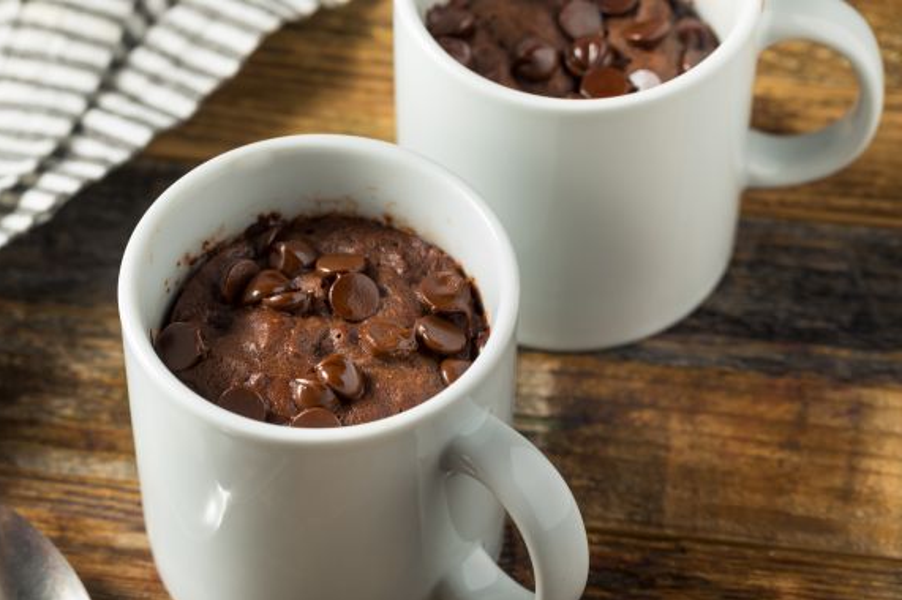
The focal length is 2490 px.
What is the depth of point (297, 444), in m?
0.502
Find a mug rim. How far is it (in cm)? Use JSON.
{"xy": [310, 435], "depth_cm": 50.2}
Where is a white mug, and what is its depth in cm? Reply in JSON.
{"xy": [346, 487], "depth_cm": 51.2}
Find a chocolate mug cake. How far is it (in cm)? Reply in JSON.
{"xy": [323, 322], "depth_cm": 54.6}
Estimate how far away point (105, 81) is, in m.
0.672
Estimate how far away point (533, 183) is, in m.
0.583
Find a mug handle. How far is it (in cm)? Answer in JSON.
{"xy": [537, 531], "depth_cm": 50.7}
